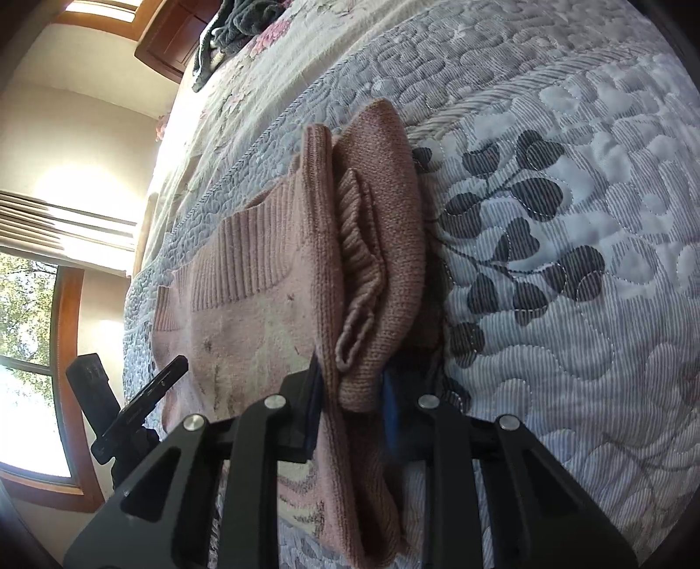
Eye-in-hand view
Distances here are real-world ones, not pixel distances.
**Question:** How long would a straight line from pixel (435, 267) to pixel (467, 267) be?
**Answer:** 0.017 metres

**Question:** Need depth of pixel (435, 267) from the camera.
**Answer:** 0.124 metres

**Question:** How far from the camera would you say pixel (181, 374) is?
**Answer:** 0.248 metres

**Question:** depth of pixel (317, 107)
**Answer:** 0.223 metres

**Question:** how far pixel (181, 374) from pixel (363, 359)
**Answer:** 0.253 metres

**Question:** Ranking pixel (363, 359) and pixel (160, 375) by distance from the camera, which comes out farther?
**Answer:** pixel (160, 375)

**Question:** Depth reading at pixel (282, 360)?
**Answer:** 0.162 metres

**Question:** If I'm looking through this camera, how far away is pixel (467, 267)?
**Answer:** 0.111 metres

